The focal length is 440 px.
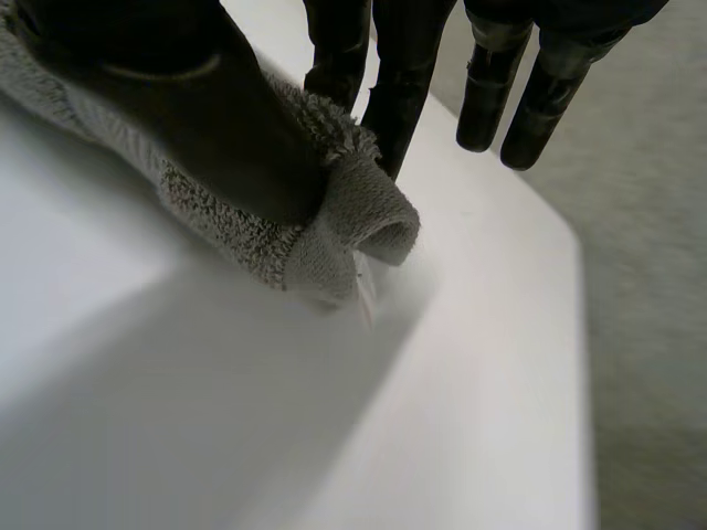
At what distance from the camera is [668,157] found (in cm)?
53.1

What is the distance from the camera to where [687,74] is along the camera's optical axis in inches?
19.41

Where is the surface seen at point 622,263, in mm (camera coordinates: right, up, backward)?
(381, -3, -603)

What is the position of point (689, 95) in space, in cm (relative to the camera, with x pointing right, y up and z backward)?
(39.4, 19.2, -49.9)

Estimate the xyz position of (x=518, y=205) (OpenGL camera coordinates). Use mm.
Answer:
(210, 69, -539)

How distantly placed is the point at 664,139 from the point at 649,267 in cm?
17.2

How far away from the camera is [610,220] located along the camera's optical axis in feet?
1.930

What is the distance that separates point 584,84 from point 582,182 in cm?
12.5

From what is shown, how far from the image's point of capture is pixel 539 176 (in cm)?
60.3

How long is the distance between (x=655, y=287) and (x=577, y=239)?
0.411 ft

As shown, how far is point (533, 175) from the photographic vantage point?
23.86 inches

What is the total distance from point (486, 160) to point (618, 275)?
25.9cm

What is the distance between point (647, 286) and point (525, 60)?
352mm

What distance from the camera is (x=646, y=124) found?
1.730ft

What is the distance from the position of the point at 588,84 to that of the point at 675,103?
0.321 ft

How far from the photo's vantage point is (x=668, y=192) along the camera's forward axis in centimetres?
54.6

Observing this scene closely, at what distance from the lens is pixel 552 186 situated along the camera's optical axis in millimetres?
601

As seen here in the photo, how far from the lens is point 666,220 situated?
0.559 m
